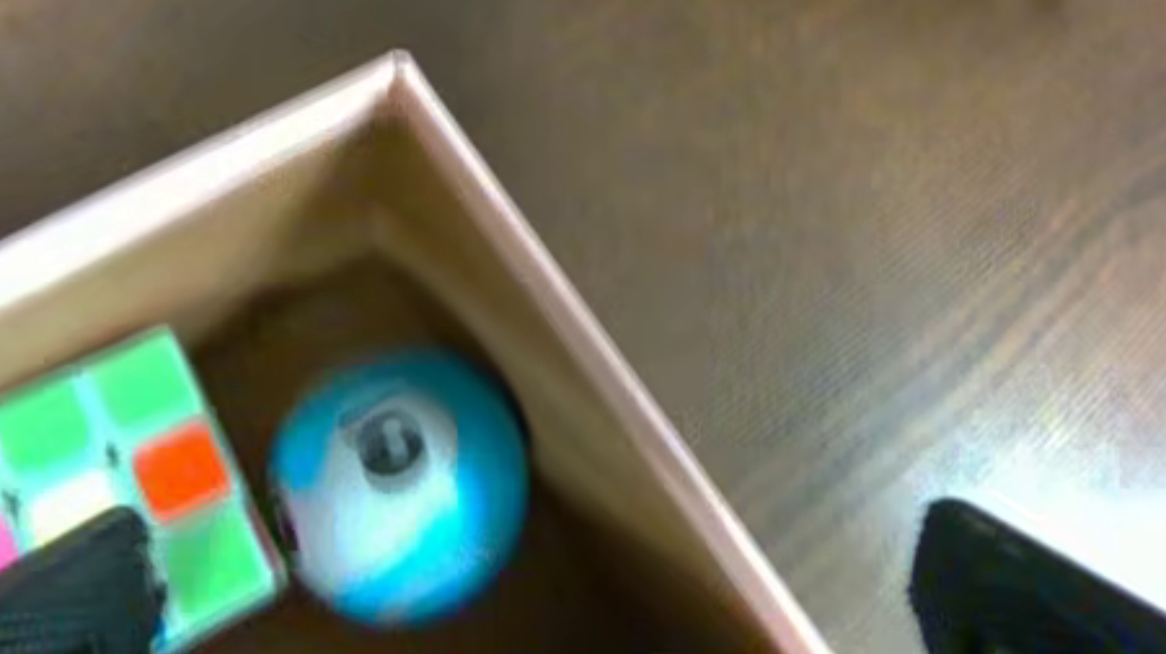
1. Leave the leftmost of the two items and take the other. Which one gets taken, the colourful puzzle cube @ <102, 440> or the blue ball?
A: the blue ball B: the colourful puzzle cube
A
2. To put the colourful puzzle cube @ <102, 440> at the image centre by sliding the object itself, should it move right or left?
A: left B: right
B
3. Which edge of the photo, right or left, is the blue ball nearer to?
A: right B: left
B
